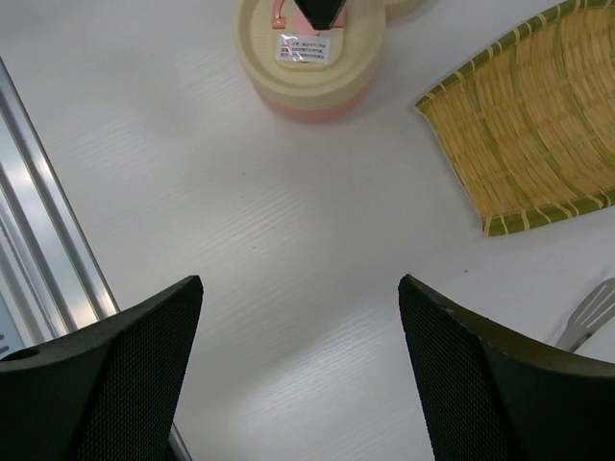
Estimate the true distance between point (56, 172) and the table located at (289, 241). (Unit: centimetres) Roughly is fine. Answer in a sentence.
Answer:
distance from point (56, 172) to the table located at (289, 241) is roughly 23 centimetres
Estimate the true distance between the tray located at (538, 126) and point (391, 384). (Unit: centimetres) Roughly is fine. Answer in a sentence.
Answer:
distance from the tray located at (538, 126) to point (391, 384) is roughly 26 centimetres
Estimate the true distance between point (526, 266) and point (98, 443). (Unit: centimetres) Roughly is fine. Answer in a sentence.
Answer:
distance from point (526, 266) to point (98, 443) is roughly 34 centimetres
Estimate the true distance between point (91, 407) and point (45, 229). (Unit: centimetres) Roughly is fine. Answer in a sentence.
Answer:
distance from point (91, 407) to point (45, 229) is roughly 34 centimetres
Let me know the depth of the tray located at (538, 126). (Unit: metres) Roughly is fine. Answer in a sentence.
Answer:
The estimated depth of the tray located at (538, 126) from the camera is 0.33 metres.
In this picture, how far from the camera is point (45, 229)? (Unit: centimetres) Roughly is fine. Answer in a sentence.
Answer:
Point (45, 229) has a depth from the camera of 34 centimetres.
